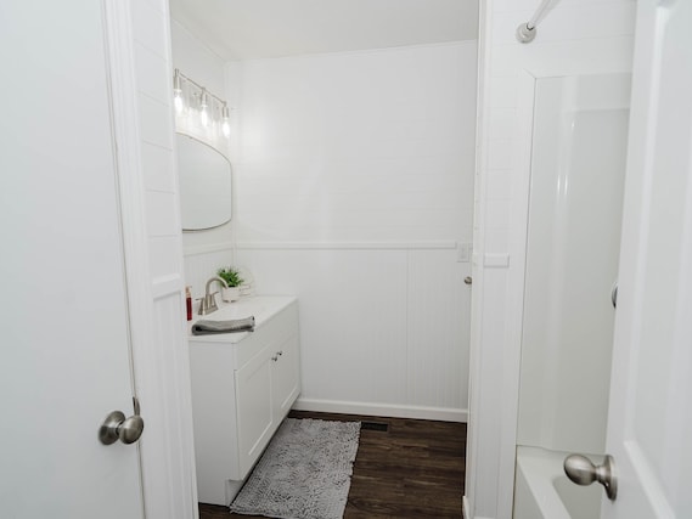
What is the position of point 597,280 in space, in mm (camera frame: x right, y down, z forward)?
(1049, 86, 1447)

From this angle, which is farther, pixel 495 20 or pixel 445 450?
pixel 445 450

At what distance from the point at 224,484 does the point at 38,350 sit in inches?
61.9

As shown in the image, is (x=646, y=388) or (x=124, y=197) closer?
(x=646, y=388)

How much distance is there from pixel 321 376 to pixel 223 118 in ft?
6.65

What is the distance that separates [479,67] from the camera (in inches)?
61.0

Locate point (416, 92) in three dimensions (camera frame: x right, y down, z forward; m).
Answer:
(0.48, -1.14, 2.39)

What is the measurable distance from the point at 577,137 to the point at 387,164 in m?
1.25

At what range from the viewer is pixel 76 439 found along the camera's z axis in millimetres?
644

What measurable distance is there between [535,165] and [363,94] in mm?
1459

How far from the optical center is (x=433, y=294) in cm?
247

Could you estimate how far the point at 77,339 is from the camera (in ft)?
2.13

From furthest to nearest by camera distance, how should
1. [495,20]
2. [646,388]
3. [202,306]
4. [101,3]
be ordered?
[202,306] > [495,20] > [101,3] > [646,388]

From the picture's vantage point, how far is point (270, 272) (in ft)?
8.76

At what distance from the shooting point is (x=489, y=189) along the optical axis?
142 centimetres

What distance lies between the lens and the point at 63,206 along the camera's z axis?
0.62 m

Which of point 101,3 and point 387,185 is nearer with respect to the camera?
point 101,3

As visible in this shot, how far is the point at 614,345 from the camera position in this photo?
1.89 ft

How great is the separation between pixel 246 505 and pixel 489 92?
2240 mm

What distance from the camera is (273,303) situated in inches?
96.4

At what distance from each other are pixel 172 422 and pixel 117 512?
25 centimetres

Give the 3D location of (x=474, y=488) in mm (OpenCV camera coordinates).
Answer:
(573, 1013, 1545)

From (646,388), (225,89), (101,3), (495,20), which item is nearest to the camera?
(646,388)
